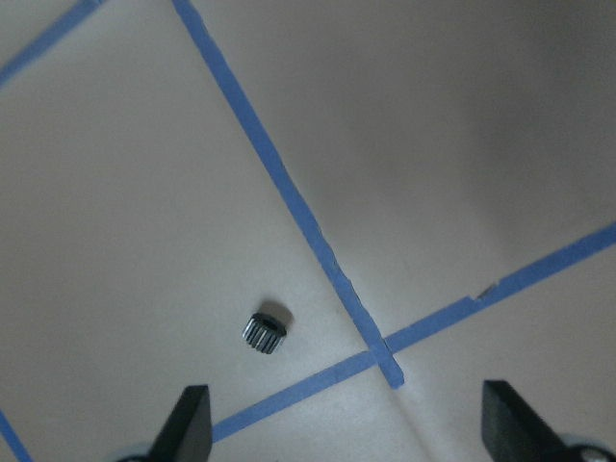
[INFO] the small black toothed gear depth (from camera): 247 millimetres.
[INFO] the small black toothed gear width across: 21 millimetres.
